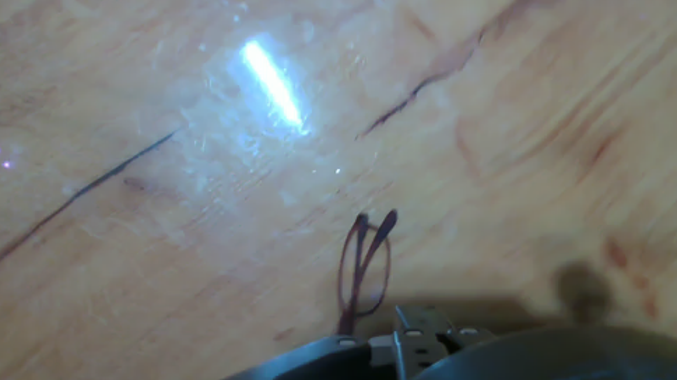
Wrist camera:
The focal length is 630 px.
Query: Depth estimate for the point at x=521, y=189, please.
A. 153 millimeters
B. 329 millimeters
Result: B
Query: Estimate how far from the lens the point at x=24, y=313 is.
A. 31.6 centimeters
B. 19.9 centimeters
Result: A
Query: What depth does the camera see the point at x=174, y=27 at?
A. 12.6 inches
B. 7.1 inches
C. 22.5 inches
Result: A
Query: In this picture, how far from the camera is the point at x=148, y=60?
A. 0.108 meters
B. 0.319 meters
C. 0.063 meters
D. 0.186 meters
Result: B
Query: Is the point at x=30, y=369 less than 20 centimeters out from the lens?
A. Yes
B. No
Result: B
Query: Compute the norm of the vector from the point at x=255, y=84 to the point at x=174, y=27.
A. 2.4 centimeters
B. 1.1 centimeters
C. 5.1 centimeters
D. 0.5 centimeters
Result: C
